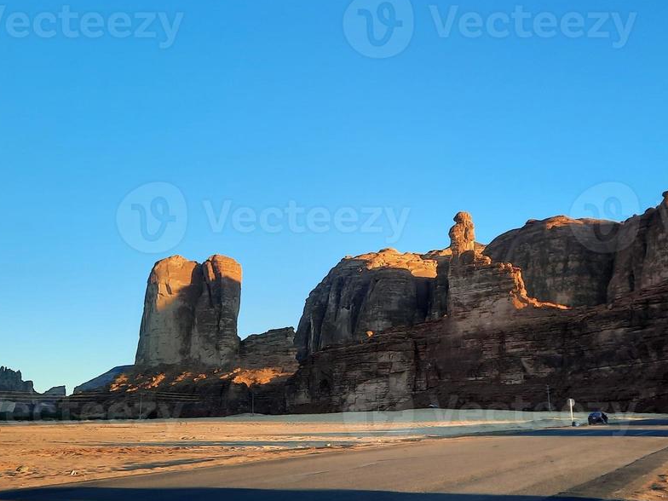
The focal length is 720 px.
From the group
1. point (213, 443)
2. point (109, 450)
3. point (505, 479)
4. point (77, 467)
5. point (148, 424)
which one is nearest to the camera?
point (505, 479)

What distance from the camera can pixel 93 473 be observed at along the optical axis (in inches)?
651

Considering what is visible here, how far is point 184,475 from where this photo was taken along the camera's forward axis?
1510 centimetres

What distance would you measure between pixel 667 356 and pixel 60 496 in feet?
223

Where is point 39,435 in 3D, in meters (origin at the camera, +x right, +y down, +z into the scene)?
(-18.00, 11.38, 45.25)

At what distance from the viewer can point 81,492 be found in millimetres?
12334

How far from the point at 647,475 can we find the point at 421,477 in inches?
190

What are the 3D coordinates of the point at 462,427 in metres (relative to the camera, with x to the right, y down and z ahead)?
(9.53, 13.09, 53.06)

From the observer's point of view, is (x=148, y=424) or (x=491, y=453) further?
(x=148, y=424)

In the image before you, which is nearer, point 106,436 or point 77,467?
point 77,467

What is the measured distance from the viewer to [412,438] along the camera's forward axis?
115 feet

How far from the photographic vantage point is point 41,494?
12142 millimetres

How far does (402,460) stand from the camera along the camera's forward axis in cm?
1864

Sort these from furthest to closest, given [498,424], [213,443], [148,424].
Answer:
[148,424] → [498,424] → [213,443]

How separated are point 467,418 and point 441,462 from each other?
180ft

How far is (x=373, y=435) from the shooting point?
41.4 meters

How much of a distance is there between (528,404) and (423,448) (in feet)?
187

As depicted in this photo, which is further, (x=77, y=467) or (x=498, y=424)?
(x=498, y=424)

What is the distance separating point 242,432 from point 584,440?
27.3m

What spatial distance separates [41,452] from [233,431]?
2630 centimetres

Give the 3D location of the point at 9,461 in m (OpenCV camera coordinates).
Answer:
(-8.97, 5.86, 20.51)

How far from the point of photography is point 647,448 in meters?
22.8

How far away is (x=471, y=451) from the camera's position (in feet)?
72.8
